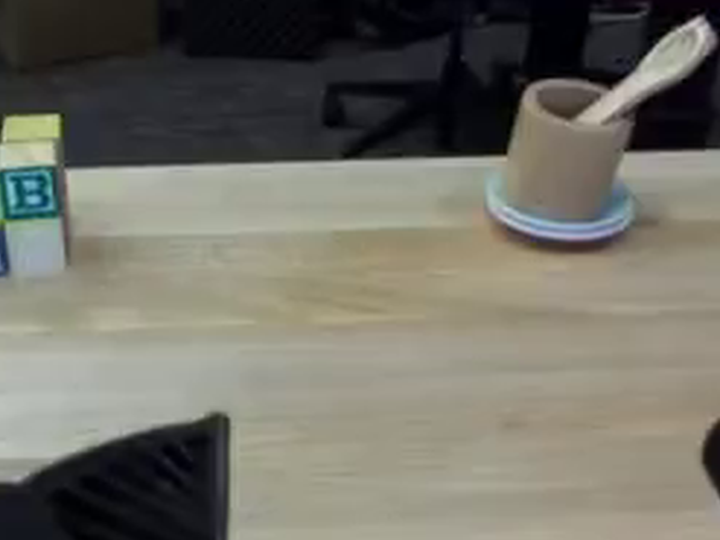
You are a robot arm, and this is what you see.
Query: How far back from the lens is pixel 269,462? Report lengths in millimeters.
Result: 431 millimeters.
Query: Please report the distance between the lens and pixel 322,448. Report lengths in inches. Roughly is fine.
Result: 17 inches.
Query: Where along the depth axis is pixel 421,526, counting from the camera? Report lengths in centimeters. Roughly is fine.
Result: 41 centimeters.
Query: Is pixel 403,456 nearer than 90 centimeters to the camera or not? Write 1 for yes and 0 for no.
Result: 1
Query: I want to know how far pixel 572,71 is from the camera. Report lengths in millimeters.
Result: 2380 millimeters.
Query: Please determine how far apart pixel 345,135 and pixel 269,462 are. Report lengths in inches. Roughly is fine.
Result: 94 inches.
